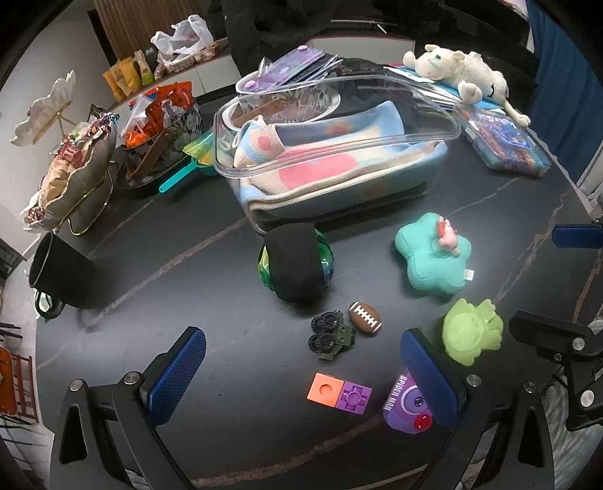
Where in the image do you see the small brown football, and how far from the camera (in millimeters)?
[364, 317], 175 millimeters

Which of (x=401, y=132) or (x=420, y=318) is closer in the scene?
(x=420, y=318)

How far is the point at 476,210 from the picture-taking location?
22.4 centimetres

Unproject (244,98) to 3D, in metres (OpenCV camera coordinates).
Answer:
(-0.084, -0.240, 0.274)

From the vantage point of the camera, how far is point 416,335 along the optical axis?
96 mm

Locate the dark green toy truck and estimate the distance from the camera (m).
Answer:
(331,337), 0.165 m

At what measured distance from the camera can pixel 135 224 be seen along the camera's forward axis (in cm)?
27.5

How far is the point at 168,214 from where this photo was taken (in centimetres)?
27.2

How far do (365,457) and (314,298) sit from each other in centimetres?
15.3

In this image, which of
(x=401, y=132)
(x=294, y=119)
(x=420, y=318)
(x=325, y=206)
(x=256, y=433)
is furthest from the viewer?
(x=294, y=119)

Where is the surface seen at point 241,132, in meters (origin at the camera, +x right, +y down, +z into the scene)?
(-0.071, -0.151, 0.234)

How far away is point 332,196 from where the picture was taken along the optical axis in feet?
0.658

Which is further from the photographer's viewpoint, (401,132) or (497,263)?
(401,132)

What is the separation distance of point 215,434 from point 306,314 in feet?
0.473

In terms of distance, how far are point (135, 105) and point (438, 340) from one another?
50.7cm

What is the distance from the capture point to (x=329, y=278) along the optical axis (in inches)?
6.81

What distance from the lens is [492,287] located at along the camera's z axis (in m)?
0.184

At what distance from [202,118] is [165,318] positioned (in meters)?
0.334

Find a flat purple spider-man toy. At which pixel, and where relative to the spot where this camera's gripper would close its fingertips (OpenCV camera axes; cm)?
(404, 402), offset (7.8, 7.1, 0.9)

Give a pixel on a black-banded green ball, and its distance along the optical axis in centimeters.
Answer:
(296,264), 16.0 centimeters

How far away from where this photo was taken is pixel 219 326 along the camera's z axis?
201mm
